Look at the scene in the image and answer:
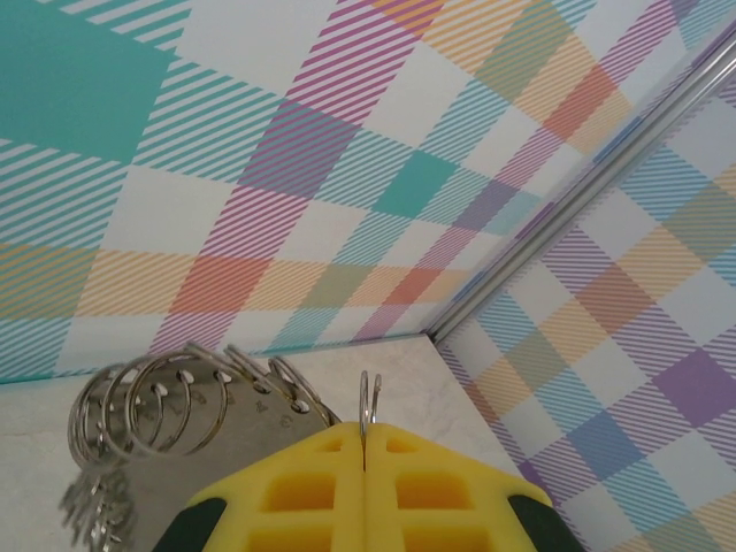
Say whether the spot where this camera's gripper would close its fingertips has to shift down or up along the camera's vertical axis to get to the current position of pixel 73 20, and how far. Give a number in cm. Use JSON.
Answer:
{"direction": "up", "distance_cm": 17.7}

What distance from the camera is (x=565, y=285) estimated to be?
80.6 centimetres

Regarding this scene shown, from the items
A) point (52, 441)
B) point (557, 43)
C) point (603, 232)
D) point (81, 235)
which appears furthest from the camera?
point (603, 232)

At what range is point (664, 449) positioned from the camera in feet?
2.295

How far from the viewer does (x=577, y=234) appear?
793mm

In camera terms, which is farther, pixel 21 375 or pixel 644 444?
pixel 644 444

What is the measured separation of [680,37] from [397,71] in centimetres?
44.2

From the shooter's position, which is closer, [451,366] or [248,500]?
[248,500]

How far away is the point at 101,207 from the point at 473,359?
2.480 ft

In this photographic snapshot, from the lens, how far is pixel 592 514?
76.4cm

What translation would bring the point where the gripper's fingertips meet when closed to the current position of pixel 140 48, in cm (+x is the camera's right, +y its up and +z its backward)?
(-13.5, 17.5, -18.0)

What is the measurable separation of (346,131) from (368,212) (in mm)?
129

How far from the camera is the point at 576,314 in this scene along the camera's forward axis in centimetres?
79.1

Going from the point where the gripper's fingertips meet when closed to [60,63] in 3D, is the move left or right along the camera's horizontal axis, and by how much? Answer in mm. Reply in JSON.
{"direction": "left", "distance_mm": 175}

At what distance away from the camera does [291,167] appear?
0.410m

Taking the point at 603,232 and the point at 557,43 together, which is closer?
the point at 557,43

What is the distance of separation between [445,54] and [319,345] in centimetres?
47.6

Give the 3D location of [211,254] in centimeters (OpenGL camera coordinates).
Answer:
(-14.8, 2.2, -44.4)

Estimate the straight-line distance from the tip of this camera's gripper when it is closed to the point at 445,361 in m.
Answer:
0.901

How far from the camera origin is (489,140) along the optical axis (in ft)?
1.758

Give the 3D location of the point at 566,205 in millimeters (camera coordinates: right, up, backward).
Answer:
(355, 125, -779)

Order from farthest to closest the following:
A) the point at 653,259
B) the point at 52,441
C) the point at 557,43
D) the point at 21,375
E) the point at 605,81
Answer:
the point at 653,259, the point at 605,81, the point at 557,43, the point at 21,375, the point at 52,441

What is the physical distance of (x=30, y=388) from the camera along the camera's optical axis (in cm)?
42.8

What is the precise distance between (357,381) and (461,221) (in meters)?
0.289

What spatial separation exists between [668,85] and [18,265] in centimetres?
83.0

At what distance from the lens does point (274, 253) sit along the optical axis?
0.494 m

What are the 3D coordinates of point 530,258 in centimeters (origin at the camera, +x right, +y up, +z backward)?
(31.4, 3.6, -83.6)
